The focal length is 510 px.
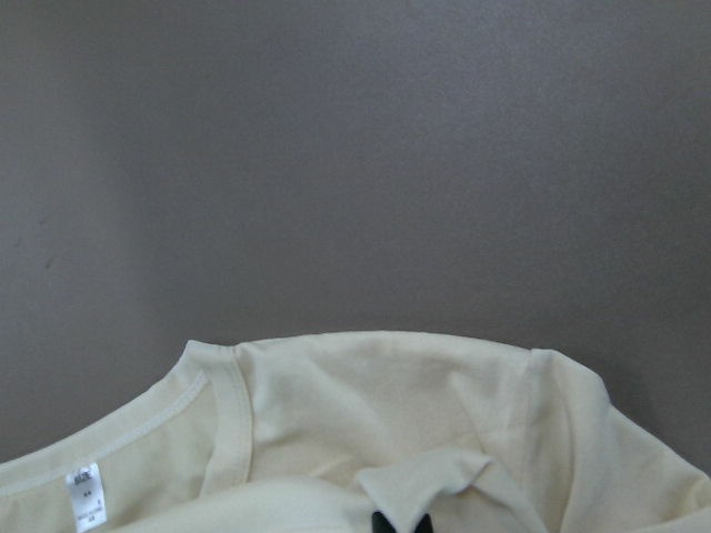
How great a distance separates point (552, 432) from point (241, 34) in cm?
20.0

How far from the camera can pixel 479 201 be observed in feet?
0.62

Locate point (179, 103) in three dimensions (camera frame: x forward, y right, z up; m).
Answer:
(0.227, -0.078, 0.071)

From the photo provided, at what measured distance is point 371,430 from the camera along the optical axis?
18.6cm

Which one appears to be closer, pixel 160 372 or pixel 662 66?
pixel 662 66

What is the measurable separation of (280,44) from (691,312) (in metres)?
0.18

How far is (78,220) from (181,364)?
8.7cm

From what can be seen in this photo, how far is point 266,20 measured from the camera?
0.22 meters

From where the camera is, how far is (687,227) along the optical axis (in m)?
0.17

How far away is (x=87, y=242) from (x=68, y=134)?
0.05 m

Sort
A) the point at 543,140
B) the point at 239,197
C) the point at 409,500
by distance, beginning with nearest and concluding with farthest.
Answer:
the point at 409,500 → the point at 543,140 → the point at 239,197

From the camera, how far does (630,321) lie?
6.96 inches

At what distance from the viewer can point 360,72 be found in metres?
0.20

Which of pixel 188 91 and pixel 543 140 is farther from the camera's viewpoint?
pixel 188 91

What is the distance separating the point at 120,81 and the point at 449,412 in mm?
204

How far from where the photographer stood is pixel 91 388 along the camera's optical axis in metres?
0.23

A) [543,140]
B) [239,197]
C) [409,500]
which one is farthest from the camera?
[239,197]

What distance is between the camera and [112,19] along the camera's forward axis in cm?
23.8

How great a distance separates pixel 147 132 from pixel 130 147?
11 millimetres

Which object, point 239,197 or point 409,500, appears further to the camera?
point 239,197

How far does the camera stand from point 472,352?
0.18 meters

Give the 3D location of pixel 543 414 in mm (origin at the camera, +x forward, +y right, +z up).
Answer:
(178, 65, -52)

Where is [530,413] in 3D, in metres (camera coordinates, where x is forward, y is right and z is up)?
(0.178, 0.060, -0.051)
